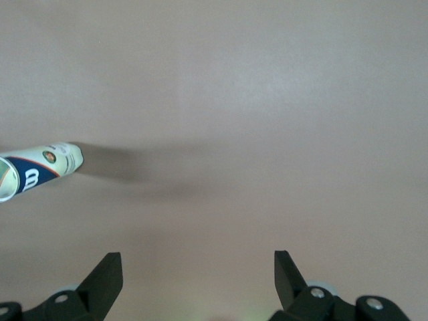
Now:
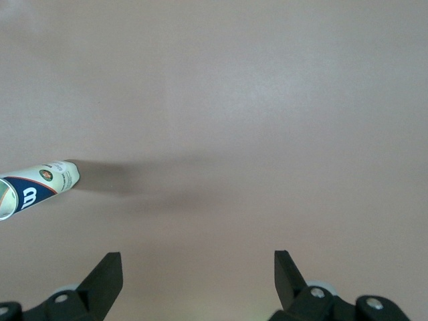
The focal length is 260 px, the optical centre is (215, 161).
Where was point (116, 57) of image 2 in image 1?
[129, 37]
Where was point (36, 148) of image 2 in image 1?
[39, 128]
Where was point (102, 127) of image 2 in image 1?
[109, 110]
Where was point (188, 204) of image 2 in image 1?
[194, 196]
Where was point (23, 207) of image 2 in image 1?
[25, 189]
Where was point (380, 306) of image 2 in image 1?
on the gripper
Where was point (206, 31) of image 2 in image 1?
[225, 16]
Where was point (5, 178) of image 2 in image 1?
[6, 158]
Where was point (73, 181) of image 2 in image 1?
[76, 165]
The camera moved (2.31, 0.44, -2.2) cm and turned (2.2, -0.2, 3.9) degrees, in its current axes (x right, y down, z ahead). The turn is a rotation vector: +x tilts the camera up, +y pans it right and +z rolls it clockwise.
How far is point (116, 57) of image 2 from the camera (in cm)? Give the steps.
In image 1: (129, 37)
Lens distortion: small
Without the rotation = (129, 37) rotated by (-2.2, 0.2, -3.9) degrees = (124, 55)
Shift in x = 124 - 116 = 8 px, too small to triangulate
Depth by eye ≈ 58.4 cm
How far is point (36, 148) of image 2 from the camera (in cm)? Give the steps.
In image 1: (39, 128)
Lens distortion: small
Without the rotation = (39, 128) rotated by (-2.2, 0.2, -3.9) degrees = (39, 150)
Shift in x = 39 - 36 = 3 px, too small to triangulate
Depth by eye ≈ 62.2 cm
